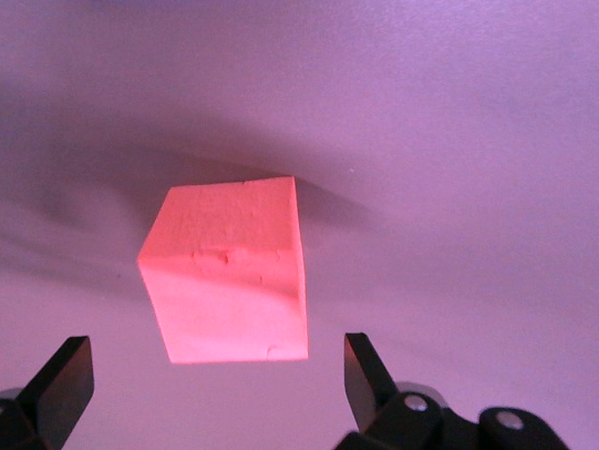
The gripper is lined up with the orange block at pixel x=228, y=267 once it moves 0.004 m right and 0.028 m up.
